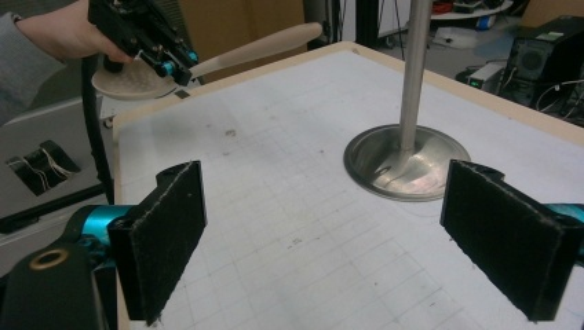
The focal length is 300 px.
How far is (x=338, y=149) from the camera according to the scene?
0.401 m

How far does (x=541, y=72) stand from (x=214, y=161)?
1601 mm

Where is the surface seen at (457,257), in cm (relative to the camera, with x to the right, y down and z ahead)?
(14.4, 8.1, 25.8)

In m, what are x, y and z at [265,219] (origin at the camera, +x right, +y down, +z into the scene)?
(-0.029, 0.059, 0.322)

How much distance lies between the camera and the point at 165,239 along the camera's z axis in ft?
0.240

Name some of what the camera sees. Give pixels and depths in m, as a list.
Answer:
- spoon (130, 79): 0.404 m

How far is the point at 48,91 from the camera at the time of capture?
252.9 cm

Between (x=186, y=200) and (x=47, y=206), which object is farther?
(x=47, y=206)

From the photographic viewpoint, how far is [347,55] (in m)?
0.657

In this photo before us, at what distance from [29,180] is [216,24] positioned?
1.271 m

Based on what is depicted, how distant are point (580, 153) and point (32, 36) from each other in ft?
2.121

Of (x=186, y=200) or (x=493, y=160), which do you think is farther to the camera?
(x=493, y=160)

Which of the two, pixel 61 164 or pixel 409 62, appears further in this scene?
pixel 61 164

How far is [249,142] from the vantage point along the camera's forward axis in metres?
0.444

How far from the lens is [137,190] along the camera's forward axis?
39.4cm

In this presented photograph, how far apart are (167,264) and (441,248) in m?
0.259

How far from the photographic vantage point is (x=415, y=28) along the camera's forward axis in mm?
271

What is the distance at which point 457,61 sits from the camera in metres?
2.183
